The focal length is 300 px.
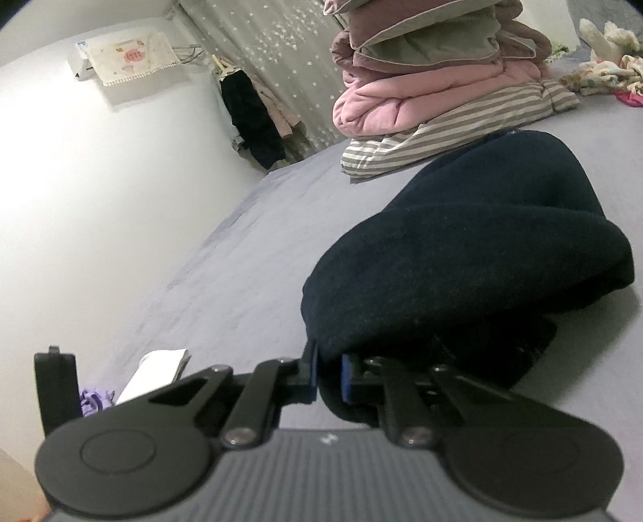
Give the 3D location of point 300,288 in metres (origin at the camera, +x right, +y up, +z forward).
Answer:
(-0.045, -0.022, 0.488)

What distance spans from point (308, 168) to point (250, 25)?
5.994 feet

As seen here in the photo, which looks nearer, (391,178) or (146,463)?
(146,463)

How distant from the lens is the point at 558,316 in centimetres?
19.7

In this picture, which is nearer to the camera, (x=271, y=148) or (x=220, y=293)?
(x=220, y=293)

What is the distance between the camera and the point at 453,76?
1.763ft

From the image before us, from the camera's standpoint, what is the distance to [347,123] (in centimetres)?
68.4

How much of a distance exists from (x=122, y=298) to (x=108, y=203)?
0.591 meters

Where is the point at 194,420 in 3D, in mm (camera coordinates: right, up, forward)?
(-33, -36, 63)

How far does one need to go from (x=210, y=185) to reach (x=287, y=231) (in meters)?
1.686

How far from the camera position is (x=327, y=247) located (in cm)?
55.7

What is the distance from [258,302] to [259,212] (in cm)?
70.9

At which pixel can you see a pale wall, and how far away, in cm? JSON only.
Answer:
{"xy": [80, 181], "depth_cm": 127.1}

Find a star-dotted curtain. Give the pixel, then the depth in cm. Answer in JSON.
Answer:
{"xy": [281, 52], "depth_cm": 198.1}

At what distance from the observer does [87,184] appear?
1310mm

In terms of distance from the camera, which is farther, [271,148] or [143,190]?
[271,148]

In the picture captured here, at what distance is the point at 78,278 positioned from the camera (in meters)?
1.210

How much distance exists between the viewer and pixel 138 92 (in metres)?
1.619

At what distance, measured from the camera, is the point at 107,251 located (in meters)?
1.396
